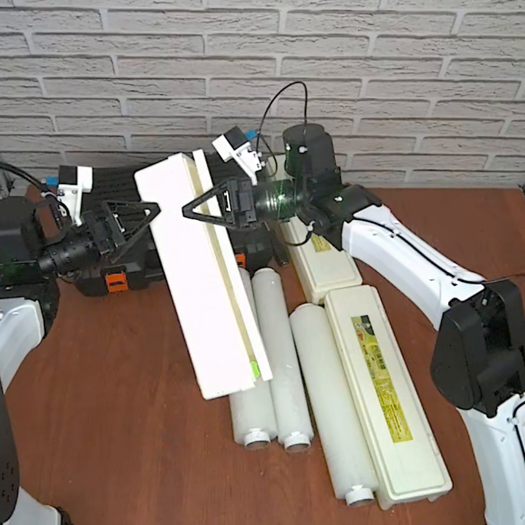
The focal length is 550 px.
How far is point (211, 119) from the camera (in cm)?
115.5
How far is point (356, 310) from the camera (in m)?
0.94
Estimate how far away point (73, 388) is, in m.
0.93
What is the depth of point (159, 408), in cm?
91.4
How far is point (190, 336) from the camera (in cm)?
77.0
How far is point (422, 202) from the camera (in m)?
1.22
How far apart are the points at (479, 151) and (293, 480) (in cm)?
79.9
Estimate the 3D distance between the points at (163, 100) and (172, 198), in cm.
40.1
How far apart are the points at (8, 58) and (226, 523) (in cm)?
88.7
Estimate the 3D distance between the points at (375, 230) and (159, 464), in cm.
49.7
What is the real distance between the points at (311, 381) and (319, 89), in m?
0.56
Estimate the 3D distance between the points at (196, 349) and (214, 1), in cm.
59.0
